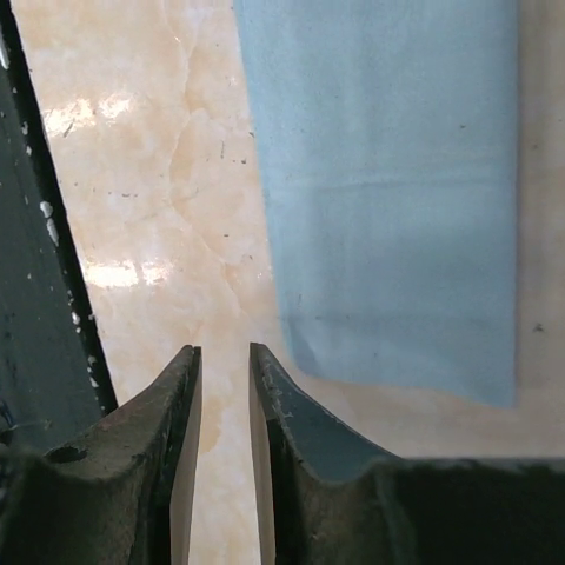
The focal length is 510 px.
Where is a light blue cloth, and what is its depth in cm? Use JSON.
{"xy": [385, 75], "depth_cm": 13.0}
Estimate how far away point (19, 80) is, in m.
0.18
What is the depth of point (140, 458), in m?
0.07
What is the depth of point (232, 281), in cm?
17.2
